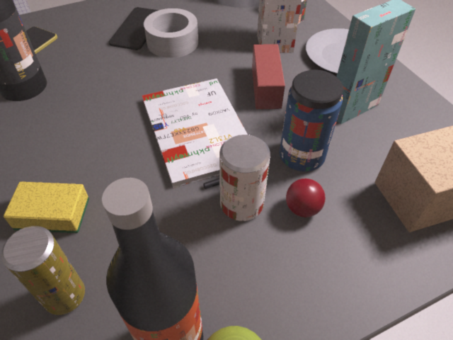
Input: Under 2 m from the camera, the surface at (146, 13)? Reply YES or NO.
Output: YES
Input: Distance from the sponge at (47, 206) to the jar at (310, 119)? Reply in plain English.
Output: Roughly 0.388 m.
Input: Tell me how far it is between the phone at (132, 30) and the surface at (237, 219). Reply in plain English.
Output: I'd say 0.538 m.
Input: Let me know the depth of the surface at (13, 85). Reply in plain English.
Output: That's 0.740 m.
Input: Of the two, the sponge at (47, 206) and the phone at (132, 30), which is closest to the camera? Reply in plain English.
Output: The sponge is closer to the camera.
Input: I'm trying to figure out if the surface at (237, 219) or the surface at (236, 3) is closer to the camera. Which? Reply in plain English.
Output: The surface at (237, 219) is in front.
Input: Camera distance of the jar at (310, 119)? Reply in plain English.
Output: The depth is 0.568 m.
